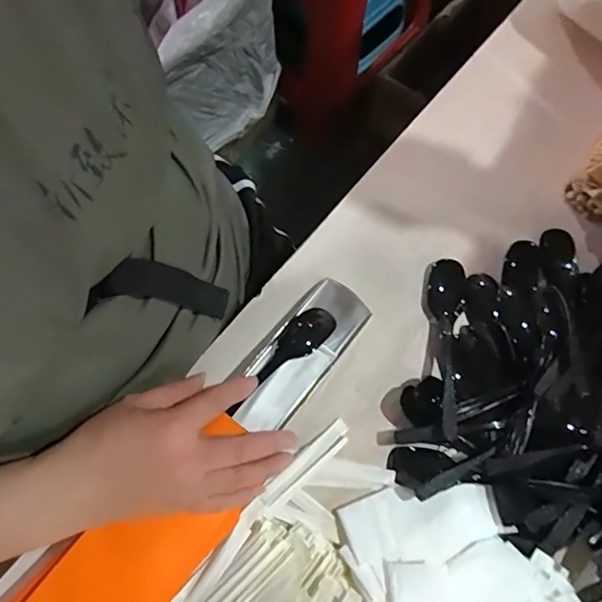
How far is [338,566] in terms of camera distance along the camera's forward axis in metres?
0.39

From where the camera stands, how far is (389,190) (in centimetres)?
45.3

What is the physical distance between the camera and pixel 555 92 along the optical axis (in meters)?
0.48

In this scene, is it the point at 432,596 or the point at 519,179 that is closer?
the point at 432,596

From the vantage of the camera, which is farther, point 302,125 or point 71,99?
point 302,125

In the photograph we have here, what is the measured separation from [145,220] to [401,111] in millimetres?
755

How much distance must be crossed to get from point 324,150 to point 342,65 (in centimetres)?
18.0

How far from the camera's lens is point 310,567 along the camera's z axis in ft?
1.25

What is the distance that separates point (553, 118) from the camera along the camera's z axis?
18.53 inches

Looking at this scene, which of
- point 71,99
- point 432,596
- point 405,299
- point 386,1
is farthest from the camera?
point 386,1

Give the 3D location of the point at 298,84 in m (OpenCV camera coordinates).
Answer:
(-0.005, -0.443, 1.004)

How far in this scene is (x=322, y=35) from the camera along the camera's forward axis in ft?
2.92

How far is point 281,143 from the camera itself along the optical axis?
3.626 ft

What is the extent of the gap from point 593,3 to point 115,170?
1.469ft

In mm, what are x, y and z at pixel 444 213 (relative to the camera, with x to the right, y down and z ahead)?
(132, -80, 452)

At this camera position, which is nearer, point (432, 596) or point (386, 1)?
point (432, 596)

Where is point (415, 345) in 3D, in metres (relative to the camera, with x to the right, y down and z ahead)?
(0.103, 0.039, 0.439)

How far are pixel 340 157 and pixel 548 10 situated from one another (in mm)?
588

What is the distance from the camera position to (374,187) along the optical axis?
1.487ft

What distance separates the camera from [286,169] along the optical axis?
112.5cm

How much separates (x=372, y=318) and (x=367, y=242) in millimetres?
71

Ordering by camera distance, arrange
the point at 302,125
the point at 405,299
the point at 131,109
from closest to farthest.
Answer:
the point at 131,109 → the point at 405,299 → the point at 302,125

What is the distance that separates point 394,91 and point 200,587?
2.772 ft
